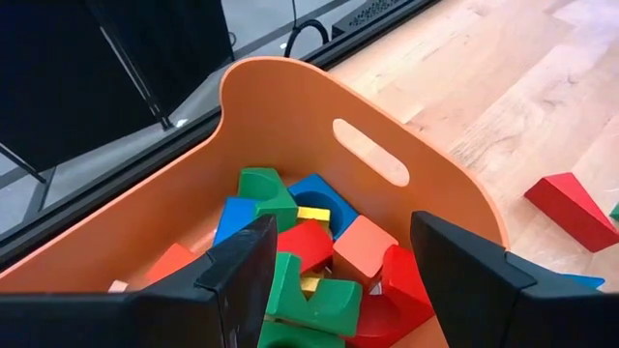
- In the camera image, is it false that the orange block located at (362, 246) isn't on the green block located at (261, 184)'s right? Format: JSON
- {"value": "yes"}
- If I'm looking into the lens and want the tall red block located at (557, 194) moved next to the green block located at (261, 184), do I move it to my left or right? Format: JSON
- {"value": "right"}
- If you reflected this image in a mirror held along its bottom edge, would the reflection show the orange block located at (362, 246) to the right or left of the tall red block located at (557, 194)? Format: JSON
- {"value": "left"}
